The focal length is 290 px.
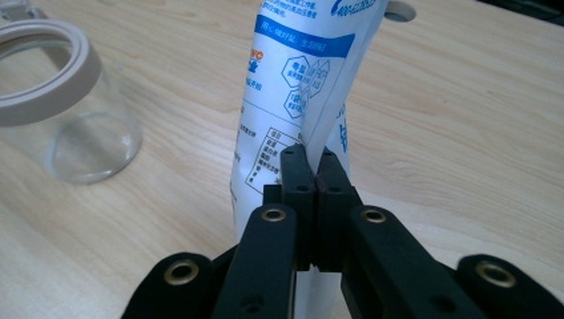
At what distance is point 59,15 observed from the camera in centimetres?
34.4

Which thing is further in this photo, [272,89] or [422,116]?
[422,116]

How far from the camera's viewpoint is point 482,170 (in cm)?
24.6

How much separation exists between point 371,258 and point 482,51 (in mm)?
374

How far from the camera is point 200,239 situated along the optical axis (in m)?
0.208

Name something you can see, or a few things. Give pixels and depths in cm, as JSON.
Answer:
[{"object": "pouch", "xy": [302, 87], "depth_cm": 11.4}]

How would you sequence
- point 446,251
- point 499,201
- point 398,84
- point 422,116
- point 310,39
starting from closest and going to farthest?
point 310,39
point 446,251
point 499,201
point 422,116
point 398,84

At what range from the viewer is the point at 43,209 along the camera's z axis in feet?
0.710

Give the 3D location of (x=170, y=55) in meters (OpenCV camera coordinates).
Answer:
(-0.120, -0.113, 0.312)

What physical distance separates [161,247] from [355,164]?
16.5cm

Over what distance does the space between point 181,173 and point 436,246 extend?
20.4cm

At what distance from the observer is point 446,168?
24.7cm

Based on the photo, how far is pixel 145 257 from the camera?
200 millimetres

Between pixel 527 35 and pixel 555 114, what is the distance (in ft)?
0.424

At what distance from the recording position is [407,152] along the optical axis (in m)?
0.254

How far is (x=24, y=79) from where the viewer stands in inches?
7.75

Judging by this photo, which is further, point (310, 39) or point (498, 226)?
point (498, 226)

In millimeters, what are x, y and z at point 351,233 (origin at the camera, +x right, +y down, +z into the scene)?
(17, 18, 71)
